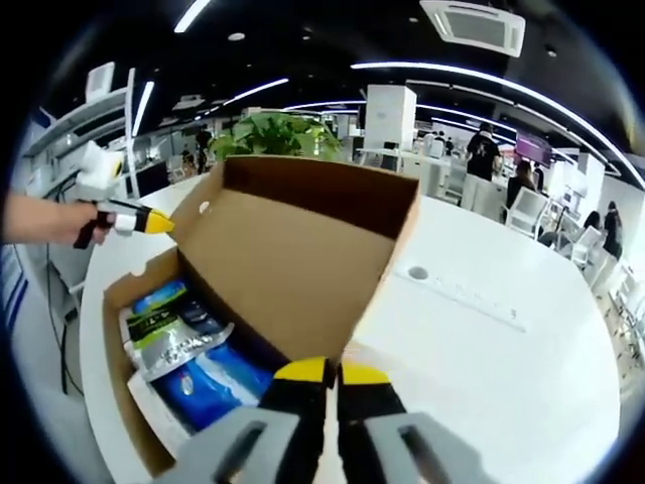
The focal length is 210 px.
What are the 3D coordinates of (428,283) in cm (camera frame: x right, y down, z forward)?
(17.4, 4.3, 35.2)

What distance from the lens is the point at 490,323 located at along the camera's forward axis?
0.871 ft

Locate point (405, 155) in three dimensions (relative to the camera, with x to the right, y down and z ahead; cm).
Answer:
(109.3, -153.8, 274.2)

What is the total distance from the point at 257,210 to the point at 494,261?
1.755 ft

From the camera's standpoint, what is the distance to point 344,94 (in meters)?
4.784

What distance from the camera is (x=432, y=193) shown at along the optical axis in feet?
9.468

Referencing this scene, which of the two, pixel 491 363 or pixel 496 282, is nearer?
pixel 491 363

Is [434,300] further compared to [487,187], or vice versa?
[487,187]

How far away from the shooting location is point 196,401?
0.377 feet

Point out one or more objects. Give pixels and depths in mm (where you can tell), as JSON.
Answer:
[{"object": "lid", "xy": [292, 257], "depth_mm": 185}, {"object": "box", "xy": [126, 292]}, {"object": "plant", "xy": [277, 131], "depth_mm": 455}, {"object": "packets", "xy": [186, 348], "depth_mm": 157}]

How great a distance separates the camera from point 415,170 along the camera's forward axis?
104.93 inches

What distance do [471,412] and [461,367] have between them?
67mm

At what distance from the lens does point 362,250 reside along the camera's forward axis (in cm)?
17.2

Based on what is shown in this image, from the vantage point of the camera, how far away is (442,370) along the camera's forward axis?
211mm

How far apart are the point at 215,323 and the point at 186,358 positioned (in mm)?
64

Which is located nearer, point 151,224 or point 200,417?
point 200,417

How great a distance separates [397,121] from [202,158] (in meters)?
5.204

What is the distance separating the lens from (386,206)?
173 millimetres
